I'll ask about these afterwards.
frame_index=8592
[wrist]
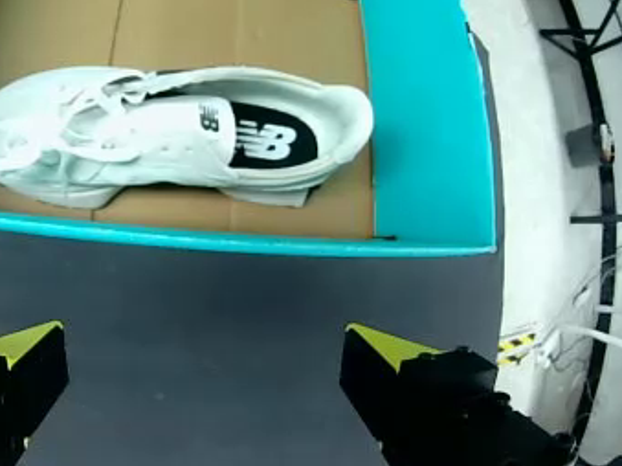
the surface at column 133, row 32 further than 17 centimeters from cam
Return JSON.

{"value": true}

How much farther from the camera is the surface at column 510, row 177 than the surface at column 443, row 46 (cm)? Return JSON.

{"value_cm": 131.1}

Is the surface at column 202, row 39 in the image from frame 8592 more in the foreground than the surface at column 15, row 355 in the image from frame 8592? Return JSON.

{"value": false}

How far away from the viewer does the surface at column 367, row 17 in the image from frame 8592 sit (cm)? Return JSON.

{"value_cm": 37.0}

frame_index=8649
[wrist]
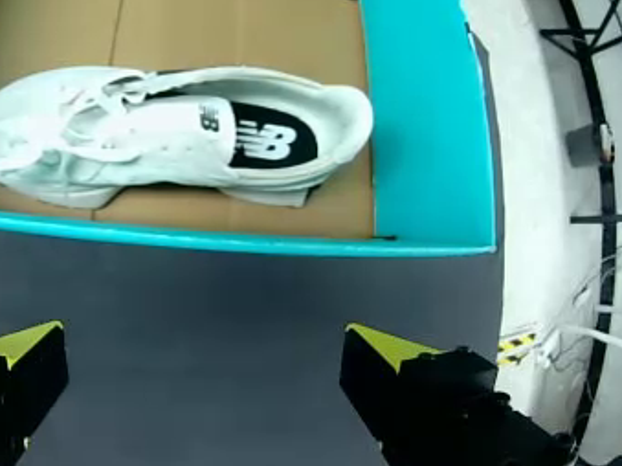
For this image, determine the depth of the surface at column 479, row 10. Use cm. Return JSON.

{"value_cm": 159.7}

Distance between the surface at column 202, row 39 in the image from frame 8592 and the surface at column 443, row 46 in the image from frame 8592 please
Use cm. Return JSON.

{"value_cm": 21.1}

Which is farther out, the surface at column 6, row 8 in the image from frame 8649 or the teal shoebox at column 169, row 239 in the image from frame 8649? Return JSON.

{"value": "surface at column 6, row 8 in the image from frame 8649"}

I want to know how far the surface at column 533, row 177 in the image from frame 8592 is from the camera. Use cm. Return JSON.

{"value_cm": 167.2}

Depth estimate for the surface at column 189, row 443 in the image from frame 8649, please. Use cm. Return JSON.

{"value_cm": 31.2}

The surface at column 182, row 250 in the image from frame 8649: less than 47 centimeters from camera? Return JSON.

{"value": true}

